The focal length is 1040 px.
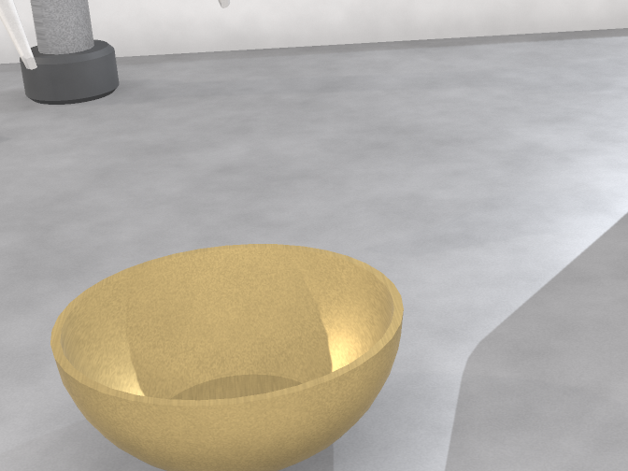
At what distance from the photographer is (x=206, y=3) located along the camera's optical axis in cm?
89.4

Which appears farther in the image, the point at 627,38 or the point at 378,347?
the point at 627,38

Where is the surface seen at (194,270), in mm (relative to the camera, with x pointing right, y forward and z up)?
(-44, 384, -13)

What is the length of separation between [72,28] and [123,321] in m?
0.449

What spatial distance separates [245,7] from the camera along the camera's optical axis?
89.5 centimetres

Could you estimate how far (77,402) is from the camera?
0.310m

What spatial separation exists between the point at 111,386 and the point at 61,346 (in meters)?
0.037

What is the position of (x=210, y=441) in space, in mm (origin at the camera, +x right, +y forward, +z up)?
(-29, 291, -57)

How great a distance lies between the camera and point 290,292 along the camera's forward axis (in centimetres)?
38.4

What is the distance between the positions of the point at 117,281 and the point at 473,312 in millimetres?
146

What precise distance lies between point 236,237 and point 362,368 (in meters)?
0.221

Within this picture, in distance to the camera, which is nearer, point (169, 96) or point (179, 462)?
point (179, 462)

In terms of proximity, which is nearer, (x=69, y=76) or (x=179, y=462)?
(x=179, y=462)

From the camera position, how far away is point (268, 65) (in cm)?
84.7

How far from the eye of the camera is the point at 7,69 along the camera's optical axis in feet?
2.927

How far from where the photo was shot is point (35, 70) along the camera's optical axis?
2.503 feet

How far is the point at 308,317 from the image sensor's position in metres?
0.380
